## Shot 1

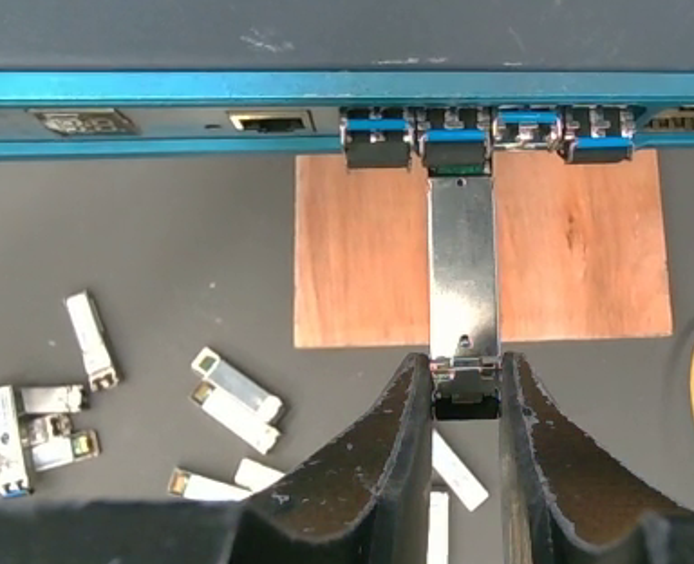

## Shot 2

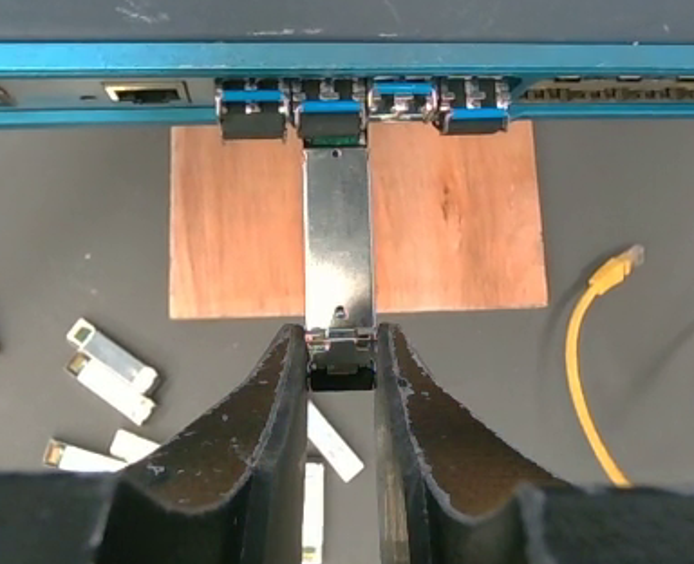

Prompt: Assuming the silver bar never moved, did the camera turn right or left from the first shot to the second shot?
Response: right

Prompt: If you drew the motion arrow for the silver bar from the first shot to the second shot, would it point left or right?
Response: left

